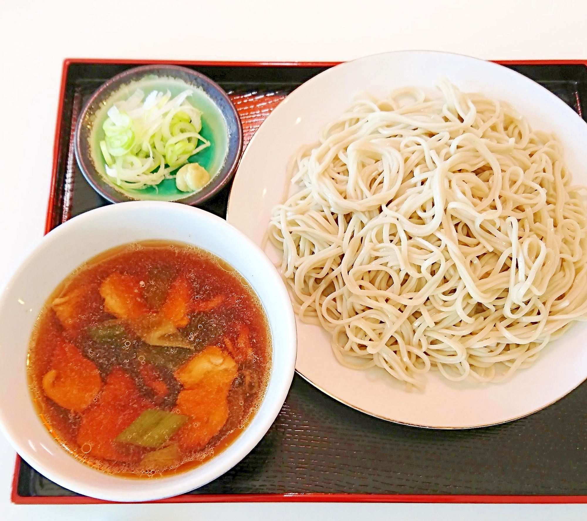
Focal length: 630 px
gripper aperture needed for the small green bowl at (212, 131), in inches? ~4.0 in
real length of the cooked chicken chunk at (204, 396), in inches? ~1.9 in
How far does the cooked chicken chunk at (204, 396) lie from the point of view of this shot, in inches? ~11.3 in
How far is the small green bowl at (212, 131) to the cooked chicken chunk at (204, 396), in inches? ~7.1 in
What's the z-distance of the small green bowl at (212, 131) from the camera, in inches? ~15.5 in
